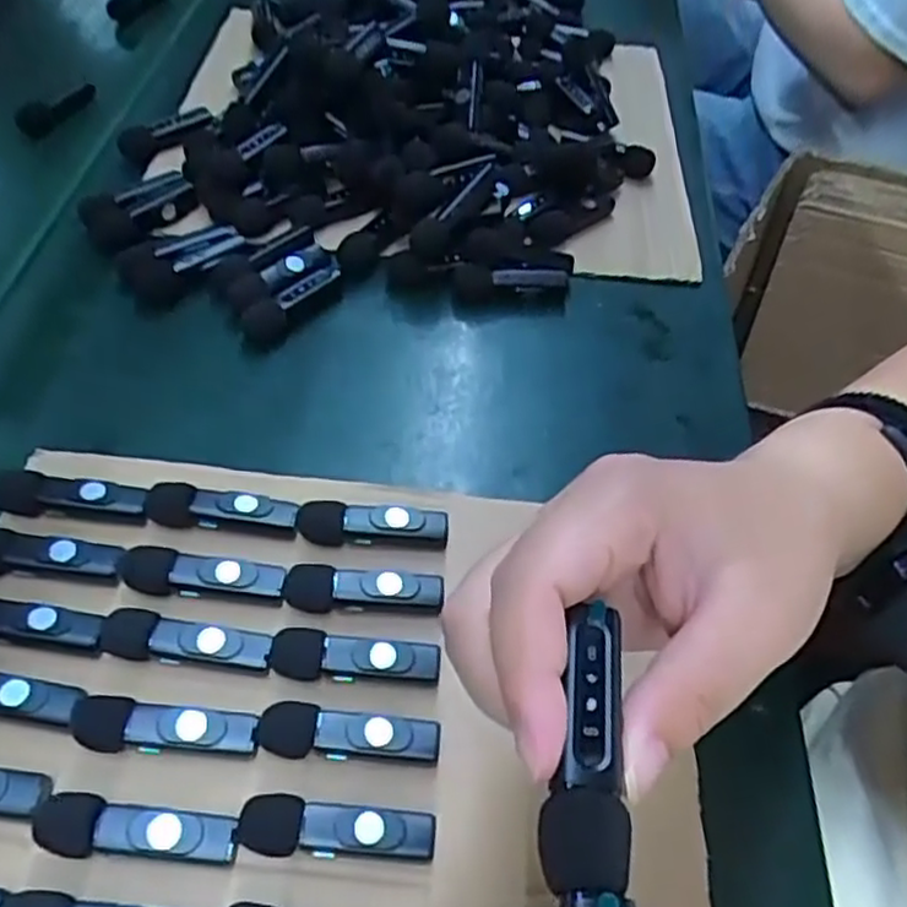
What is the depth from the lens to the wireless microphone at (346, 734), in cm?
29.7
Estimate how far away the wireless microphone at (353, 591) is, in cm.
33.3
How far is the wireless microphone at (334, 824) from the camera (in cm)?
27.9
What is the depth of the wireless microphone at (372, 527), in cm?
35.5
